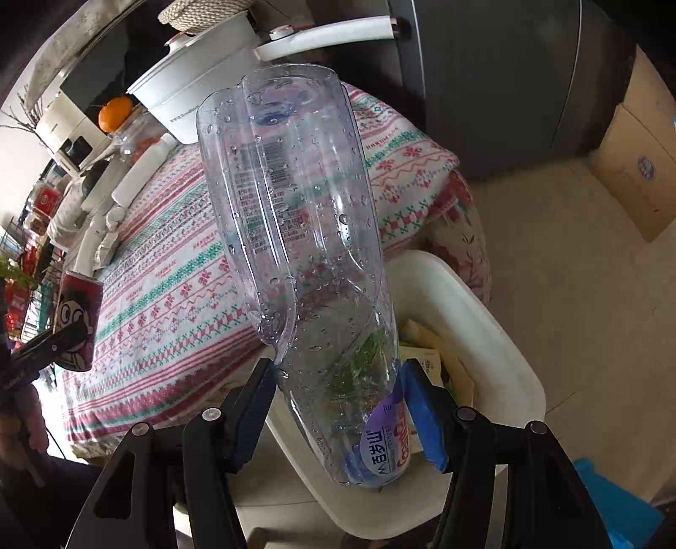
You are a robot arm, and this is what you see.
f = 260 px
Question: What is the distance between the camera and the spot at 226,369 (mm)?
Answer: About 236 millimeters.

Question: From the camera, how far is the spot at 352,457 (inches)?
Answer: About 4.5 inches.

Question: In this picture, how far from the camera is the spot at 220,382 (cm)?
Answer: About 24.6 centimeters.

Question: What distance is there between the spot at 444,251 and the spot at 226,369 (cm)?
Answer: About 26.4 centimeters.

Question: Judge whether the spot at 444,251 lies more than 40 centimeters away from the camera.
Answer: No.

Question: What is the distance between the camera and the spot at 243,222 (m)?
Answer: About 0.100 meters.

